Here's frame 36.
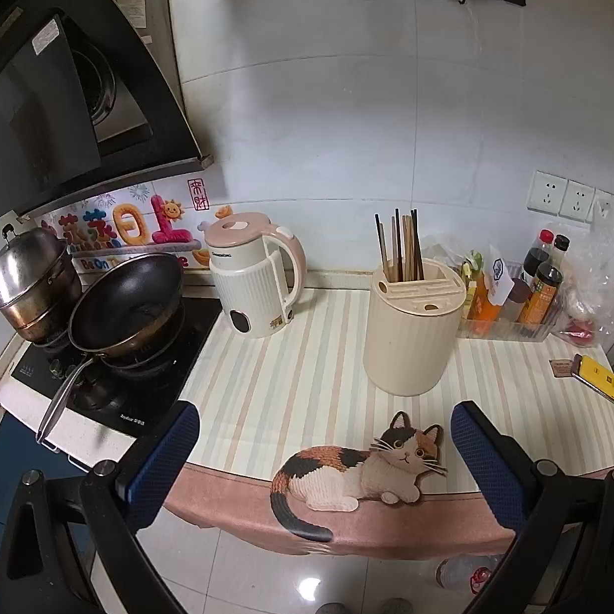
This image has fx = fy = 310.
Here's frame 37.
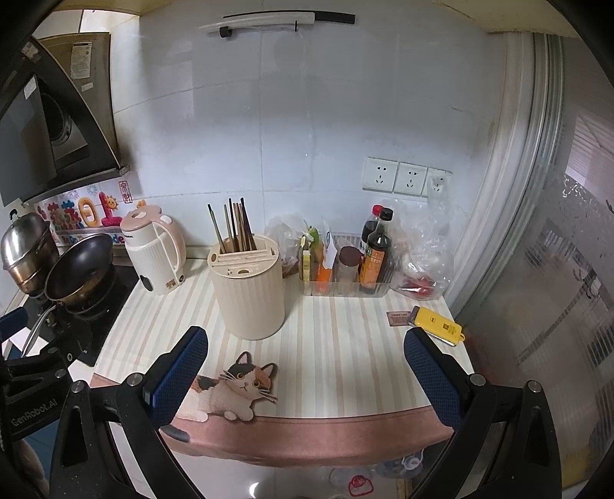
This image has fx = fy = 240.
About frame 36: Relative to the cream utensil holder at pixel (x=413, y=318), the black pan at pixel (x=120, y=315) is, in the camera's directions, 61.7 cm left, 0.3 cm up and 22.7 cm forward.
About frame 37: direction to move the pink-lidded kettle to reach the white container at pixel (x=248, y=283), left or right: right
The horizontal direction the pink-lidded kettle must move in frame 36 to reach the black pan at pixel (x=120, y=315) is left.
